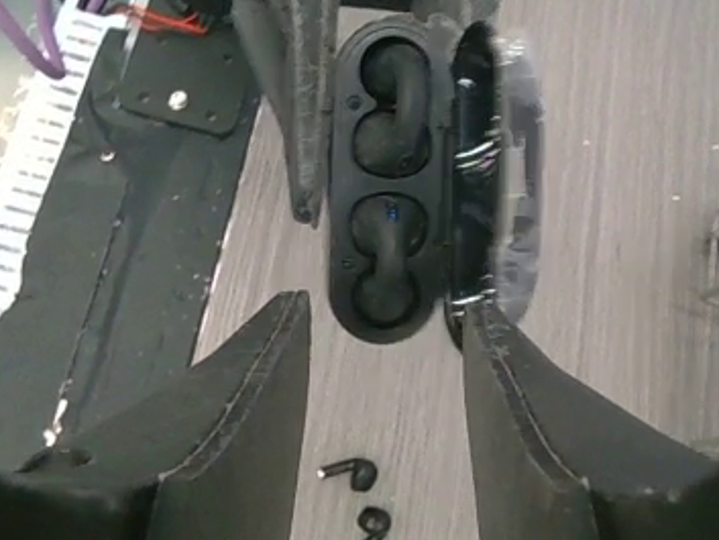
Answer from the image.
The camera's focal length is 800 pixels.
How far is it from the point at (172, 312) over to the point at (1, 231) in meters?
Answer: 0.103 meters
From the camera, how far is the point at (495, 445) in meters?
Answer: 0.102 meters
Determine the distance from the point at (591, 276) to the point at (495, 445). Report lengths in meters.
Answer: 0.423 meters
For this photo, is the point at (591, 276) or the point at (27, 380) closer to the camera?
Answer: the point at (27, 380)
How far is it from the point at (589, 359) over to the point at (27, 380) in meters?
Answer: 0.323 meters
